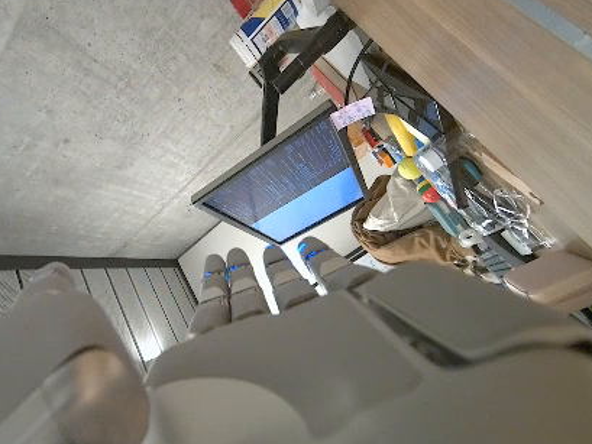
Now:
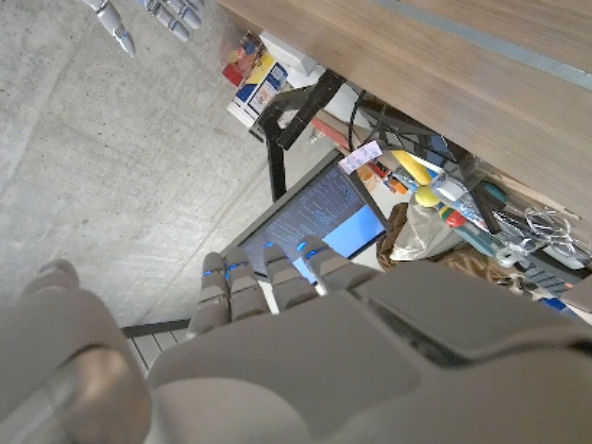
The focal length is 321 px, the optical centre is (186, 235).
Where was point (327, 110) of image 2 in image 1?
[329, 59]
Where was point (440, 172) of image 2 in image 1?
[426, 143]
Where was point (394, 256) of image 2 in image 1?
[367, 225]
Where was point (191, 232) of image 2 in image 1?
[176, 172]
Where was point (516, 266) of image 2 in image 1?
[473, 248]
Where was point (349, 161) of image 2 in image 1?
[341, 115]
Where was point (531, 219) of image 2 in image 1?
[498, 200]
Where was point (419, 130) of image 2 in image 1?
[415, 94]
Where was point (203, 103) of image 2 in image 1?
[205, 32]
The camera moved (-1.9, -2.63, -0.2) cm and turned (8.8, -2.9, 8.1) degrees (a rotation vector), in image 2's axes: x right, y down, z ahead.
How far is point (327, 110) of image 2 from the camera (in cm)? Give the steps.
Match in image 1: (329, 59)
Lens distortion: small, but non-square pixels can throw off triangulation
Estimated depth ≈ 108.4 cm
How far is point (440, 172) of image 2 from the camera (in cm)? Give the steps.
Match in image 1: (426, 143)
Lens distortion: small, but non-square pixels can throw off triangulation
Estimated depth ≈ 71.4 cm
